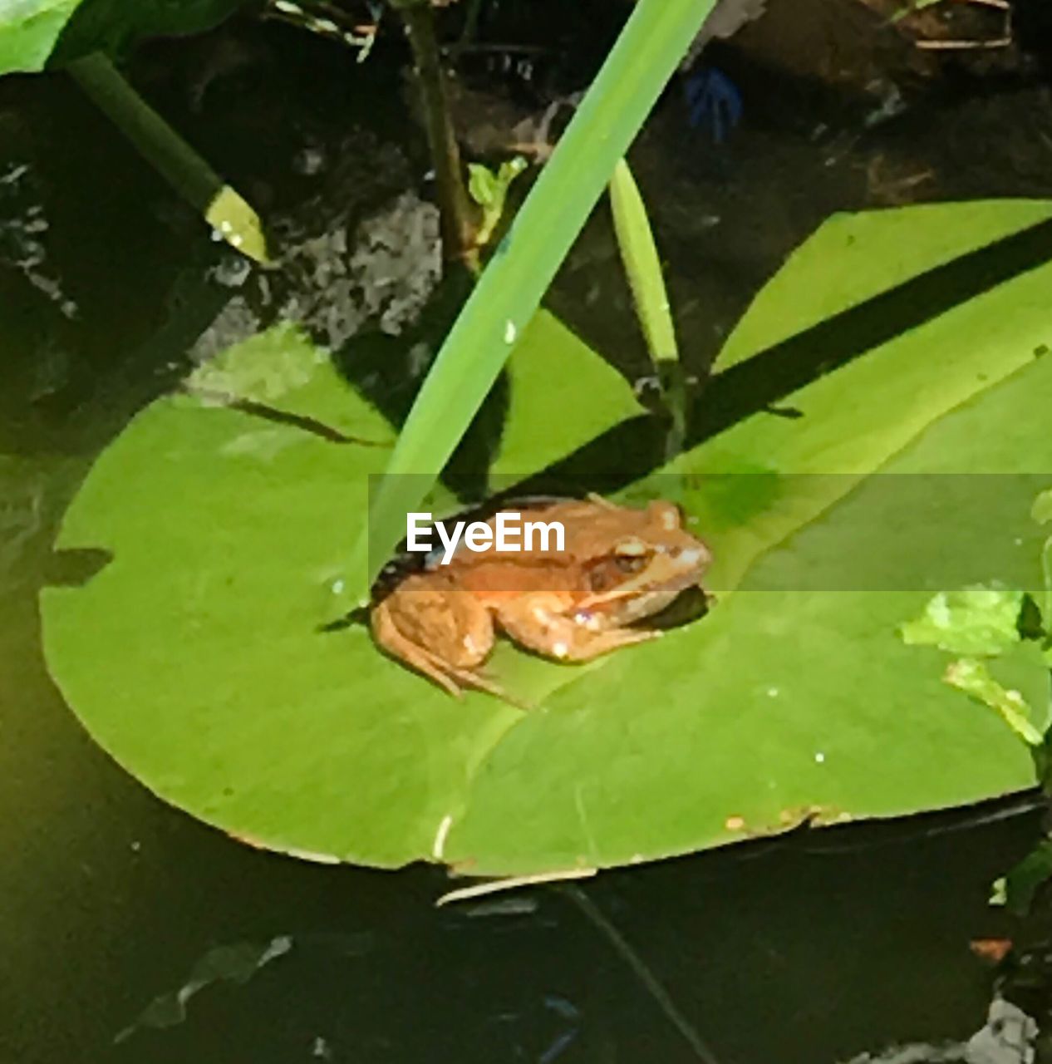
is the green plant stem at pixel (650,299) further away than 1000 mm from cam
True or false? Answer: False.
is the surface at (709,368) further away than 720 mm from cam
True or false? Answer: False.
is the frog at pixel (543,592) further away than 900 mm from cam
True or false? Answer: False.
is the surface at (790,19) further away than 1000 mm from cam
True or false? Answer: False.
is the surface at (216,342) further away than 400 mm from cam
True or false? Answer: True.
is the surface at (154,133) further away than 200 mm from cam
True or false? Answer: True.
